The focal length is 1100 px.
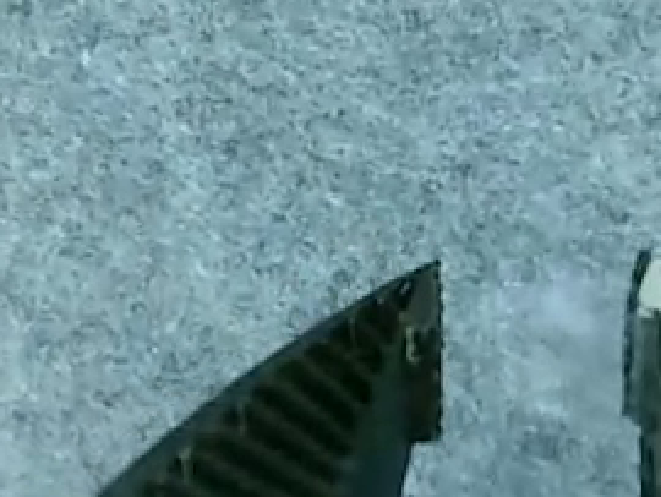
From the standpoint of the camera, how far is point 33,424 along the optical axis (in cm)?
18.2

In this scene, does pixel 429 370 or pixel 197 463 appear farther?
pixel 429 370

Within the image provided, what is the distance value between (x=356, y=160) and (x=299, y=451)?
5.9 centimetres

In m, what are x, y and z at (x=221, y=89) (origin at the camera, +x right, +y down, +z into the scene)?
(-0.015, -0.023, 0.160)

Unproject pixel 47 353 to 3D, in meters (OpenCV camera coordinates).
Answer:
(-0.042, 0.016, 0.179)

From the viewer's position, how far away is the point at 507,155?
0.14 meters

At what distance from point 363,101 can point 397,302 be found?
38 mm

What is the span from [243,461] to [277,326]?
62 mm

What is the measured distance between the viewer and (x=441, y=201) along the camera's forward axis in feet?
0.49

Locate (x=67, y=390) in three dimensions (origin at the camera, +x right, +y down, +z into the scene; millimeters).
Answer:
(-39, 21, 178)

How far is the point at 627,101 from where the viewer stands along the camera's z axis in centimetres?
13.7

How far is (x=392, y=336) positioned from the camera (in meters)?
0.12

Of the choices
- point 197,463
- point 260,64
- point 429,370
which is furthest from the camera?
point 260,64

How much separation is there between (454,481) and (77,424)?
6.0 centimetres

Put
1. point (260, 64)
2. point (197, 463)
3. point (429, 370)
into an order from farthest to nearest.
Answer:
1. point (260, 64)
2. point (429, 370)
3. point (197, 463)

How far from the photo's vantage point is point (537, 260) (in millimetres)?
145

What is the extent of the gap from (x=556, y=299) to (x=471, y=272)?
0.48 inches

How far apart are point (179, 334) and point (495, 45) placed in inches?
2.51

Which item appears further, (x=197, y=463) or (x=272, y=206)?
(x=272, y=206)

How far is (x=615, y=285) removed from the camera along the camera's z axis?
0.465ft

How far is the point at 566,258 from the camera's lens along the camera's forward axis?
0.471 feet

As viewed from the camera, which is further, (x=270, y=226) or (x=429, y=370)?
(x=270, y=226)

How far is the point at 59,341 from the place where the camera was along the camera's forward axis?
178 millimetres
